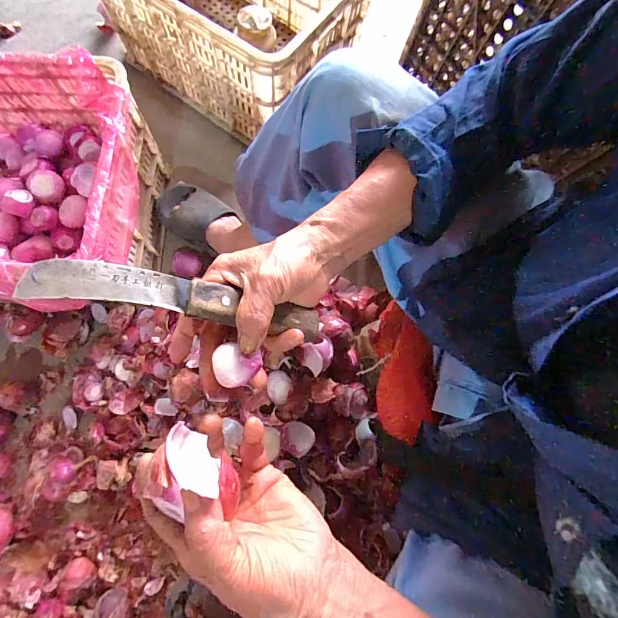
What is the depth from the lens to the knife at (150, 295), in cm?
28.2
